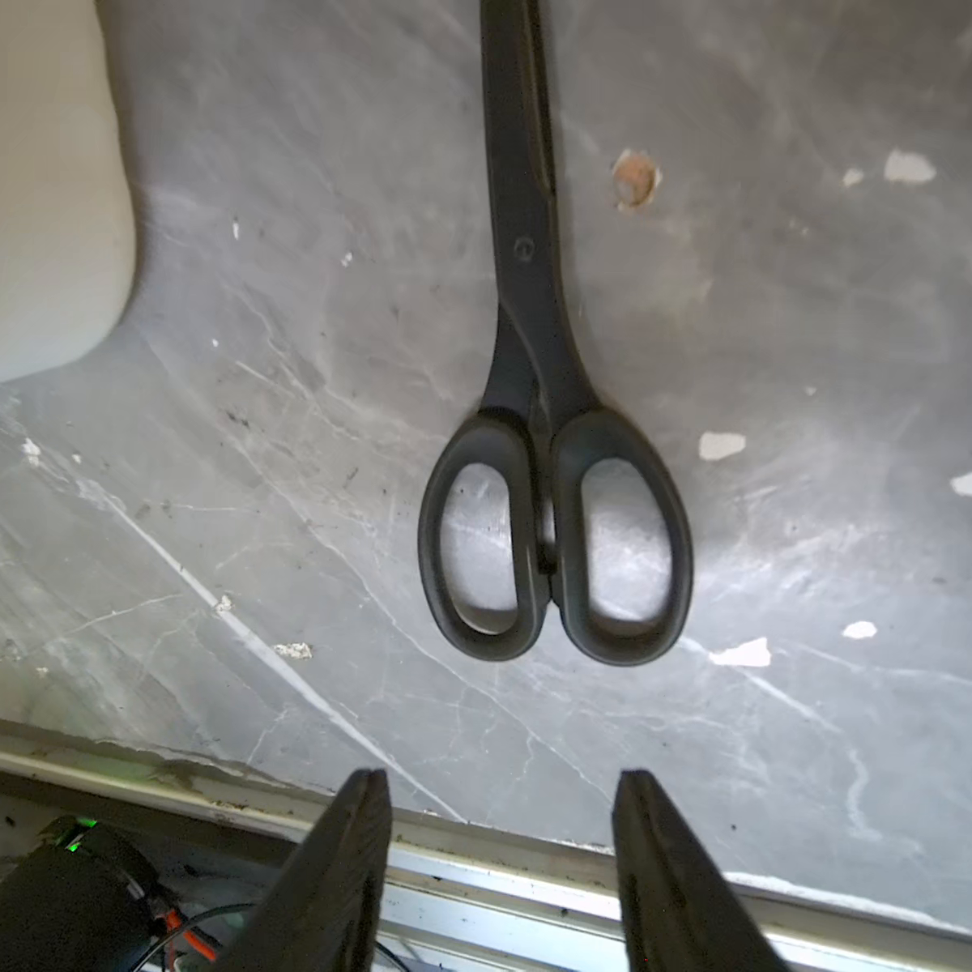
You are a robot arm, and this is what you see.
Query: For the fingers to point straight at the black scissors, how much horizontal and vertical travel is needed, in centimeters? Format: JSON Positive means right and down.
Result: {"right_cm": 1.0, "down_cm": -5.5}
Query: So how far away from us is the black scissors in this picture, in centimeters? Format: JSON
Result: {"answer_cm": 12.8}
